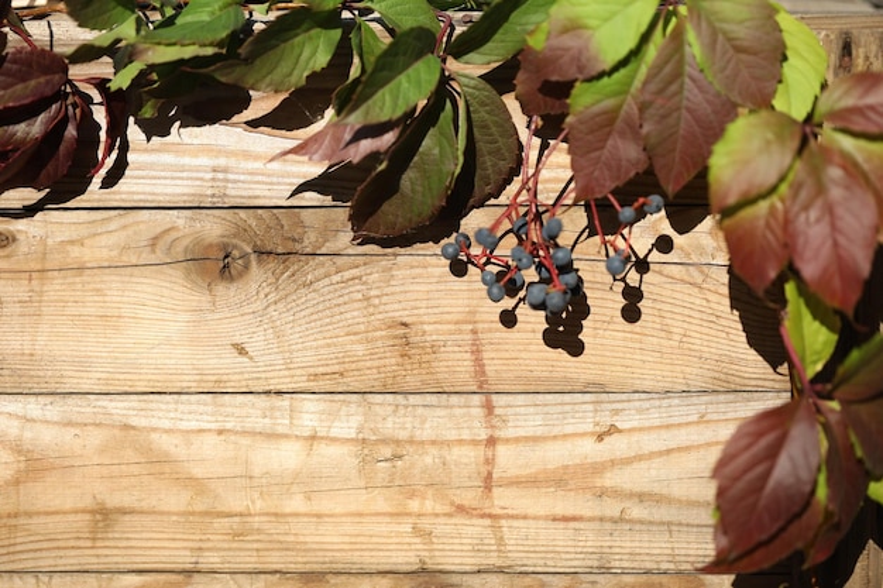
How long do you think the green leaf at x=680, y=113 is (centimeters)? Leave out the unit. 7.9
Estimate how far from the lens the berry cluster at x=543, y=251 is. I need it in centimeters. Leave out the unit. 64.5
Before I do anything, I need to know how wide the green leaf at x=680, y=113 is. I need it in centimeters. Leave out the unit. 4.4
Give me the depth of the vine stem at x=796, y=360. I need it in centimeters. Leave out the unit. 61.3
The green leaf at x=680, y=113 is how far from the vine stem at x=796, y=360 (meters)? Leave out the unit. 0.129
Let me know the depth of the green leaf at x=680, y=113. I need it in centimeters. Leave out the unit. 60.7
